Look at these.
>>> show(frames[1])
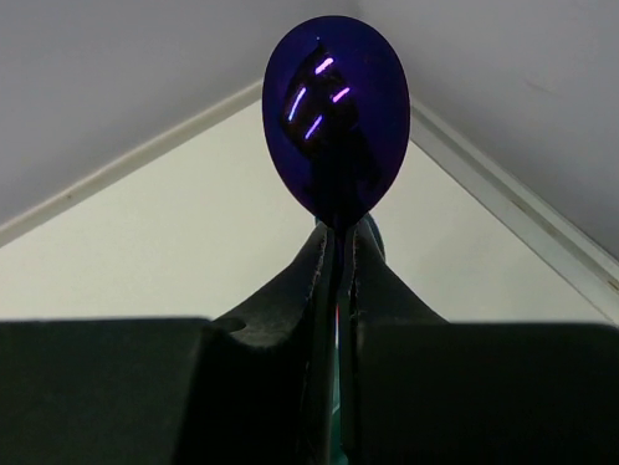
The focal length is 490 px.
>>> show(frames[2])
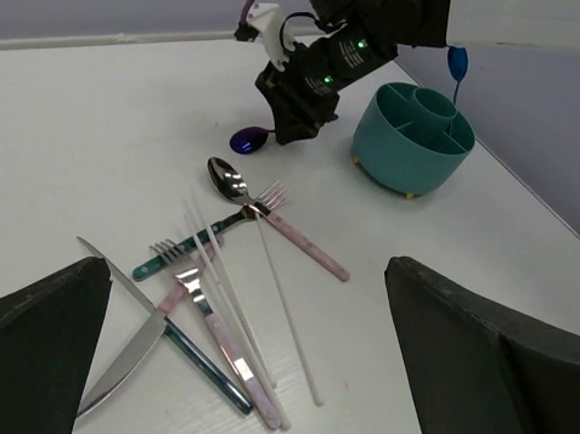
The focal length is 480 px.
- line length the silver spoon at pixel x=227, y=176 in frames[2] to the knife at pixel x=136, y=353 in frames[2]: 9.0 in
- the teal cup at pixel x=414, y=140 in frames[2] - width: 5.5 in
